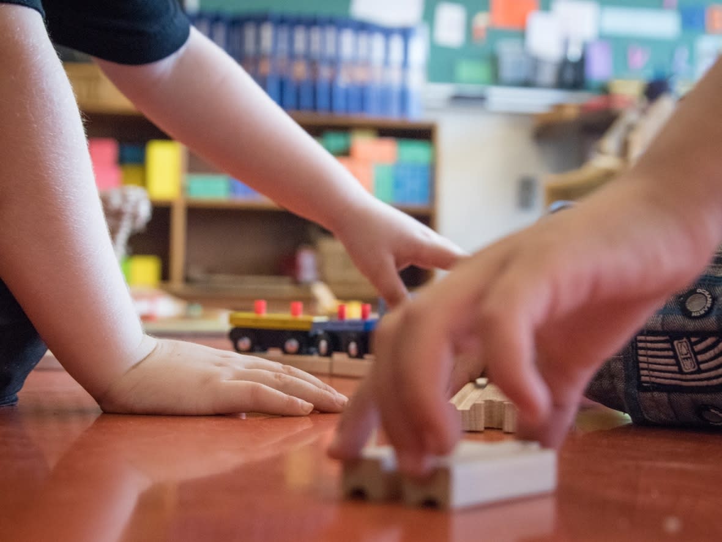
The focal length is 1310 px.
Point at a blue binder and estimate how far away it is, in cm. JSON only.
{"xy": [326, 64], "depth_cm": 422.3}
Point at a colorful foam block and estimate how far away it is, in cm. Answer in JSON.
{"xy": [163, 169], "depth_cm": 407.8}
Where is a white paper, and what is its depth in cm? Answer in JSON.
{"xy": [640, 23], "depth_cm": 467.9}
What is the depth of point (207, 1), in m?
4.445
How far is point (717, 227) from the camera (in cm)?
145.1
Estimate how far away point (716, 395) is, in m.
1.717
